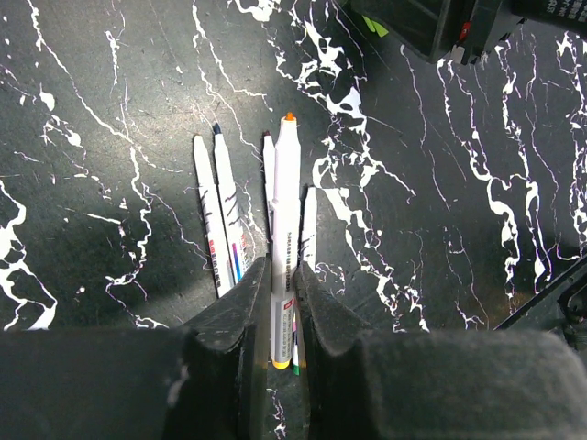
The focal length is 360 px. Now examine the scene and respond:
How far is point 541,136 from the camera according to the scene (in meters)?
0.331

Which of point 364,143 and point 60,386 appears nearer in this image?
point 60,386

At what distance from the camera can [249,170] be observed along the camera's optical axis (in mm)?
227

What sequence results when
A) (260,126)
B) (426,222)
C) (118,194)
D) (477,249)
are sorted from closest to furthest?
(118,194)
(260,126)
(426,222)
(477,249)

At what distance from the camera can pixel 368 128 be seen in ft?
0.845

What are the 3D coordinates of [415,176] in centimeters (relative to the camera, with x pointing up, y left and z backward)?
(3.6, -9.9, -27.8)

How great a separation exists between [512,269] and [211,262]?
280 millimetres

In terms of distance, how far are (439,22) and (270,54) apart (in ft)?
0.324

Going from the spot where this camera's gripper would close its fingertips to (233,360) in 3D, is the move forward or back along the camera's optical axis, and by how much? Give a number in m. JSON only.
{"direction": "back", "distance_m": 0.093}

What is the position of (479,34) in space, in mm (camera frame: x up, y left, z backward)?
(91, -93, -173)

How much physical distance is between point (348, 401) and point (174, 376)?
0.067 feet

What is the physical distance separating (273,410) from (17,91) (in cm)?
24.4

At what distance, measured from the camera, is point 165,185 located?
20.9 cm

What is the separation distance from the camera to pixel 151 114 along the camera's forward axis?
7.96 inches

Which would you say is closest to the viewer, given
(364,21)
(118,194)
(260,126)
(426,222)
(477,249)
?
(118,194)

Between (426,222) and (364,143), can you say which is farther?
(426,222)

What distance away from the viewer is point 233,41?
216 millimetres

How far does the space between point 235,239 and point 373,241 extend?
109 millimetres

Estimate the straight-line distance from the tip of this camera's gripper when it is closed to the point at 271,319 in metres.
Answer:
0.022

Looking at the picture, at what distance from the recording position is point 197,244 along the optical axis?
0.718 ft

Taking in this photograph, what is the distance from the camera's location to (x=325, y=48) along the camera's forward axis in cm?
23.9

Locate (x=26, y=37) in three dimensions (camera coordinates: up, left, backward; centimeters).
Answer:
(9.2, 13.0, -17.7)

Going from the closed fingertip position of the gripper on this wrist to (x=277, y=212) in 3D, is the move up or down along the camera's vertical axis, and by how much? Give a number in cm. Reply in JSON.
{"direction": "up", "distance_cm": 2.2}

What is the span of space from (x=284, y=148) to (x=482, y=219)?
26.0 cm

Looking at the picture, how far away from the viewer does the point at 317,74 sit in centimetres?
23.9

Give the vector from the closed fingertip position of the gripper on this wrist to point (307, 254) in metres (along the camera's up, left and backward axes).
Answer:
(-0.002, -0.015, -0.089)
